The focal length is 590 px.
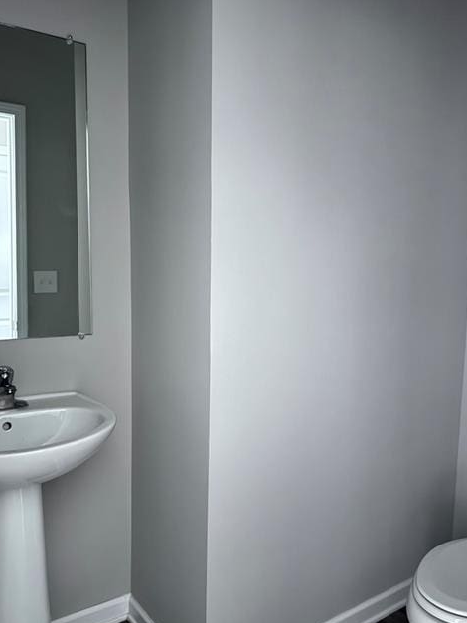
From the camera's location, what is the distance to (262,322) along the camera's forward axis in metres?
1.75

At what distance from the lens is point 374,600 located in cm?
216

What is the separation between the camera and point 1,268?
1855 millimetres

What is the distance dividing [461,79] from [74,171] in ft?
4.75

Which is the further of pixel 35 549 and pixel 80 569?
pixel 80 569

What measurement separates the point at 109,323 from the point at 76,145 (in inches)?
23.4

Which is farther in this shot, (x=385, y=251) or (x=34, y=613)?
(x=385, y=251)

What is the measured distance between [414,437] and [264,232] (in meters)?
1.05

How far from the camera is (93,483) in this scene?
81.5 inches

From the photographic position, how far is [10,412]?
1761 mm

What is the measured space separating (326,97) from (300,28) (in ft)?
0.68

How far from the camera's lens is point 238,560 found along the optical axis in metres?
1.77

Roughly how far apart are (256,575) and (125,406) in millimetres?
733

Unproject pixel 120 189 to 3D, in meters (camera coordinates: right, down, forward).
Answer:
(-0.39, -0.42, 2.06)

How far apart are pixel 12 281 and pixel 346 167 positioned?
1.11m

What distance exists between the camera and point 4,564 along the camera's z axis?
65.0 inches

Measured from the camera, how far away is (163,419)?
1923 mm

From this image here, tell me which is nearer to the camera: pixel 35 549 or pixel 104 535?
pixel 35 549

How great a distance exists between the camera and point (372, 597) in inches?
85.3

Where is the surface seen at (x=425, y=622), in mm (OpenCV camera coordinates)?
(517, 837, 1554)

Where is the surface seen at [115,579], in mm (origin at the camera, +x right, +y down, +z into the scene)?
(-431, 982, 2151)
